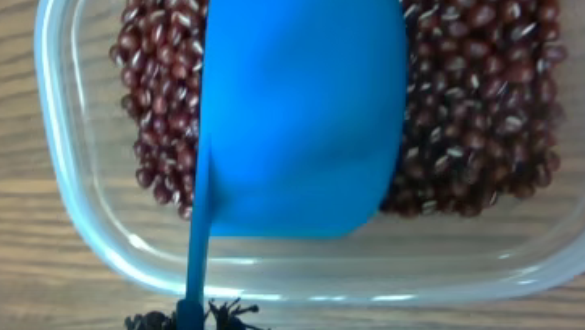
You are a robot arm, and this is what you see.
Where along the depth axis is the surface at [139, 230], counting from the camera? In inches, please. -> 9.3 inches or so.
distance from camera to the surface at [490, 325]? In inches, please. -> Depth: 9.2 inches.
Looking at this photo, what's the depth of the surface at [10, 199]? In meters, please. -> Its depth is about 0.238 meters.
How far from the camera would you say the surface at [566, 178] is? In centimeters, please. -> Somewhere near 21.4 centimeters.
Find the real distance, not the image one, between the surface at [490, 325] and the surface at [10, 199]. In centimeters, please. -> roughly 22.2 centimeters
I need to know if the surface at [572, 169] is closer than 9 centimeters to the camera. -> no
